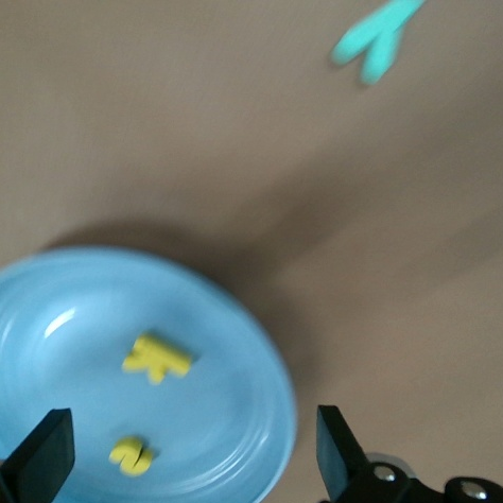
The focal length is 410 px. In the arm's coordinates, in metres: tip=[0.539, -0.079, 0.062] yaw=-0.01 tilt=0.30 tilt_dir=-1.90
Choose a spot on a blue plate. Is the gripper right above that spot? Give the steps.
Blue plate: pixel (39, 342)
Going straight down, the gripper lands at: (214, 335)
Offset right in the picture ≈ -0.101 m
Offset up in the picture ≈ -0.010 m
Picture right, in the arm's axes = (cos(yaw), sin(yaw)) = (cos(-0.01), sin(-0.01)) = (1.000, -0.010)
Picture up, in the arm's axes = (-sin(yaw), cos(yaw)) = (0.010, 1.000)
Move = offset right × picture right + offset up × picture up = -0.101 × (1.000, -0.010) + (-0.010) × (0.010, 1.000) = (-0.101, -0.009) m
New position = tip + move = (0.539, -0.079) + (-0.101, -0.009) = (0.438, -0.088) m
Length of the move = √((-0.101)² + (-0.009)²) = 0.101 m
Lined up (within 0.02 m)? 0.101 ≥ 0.02, so no
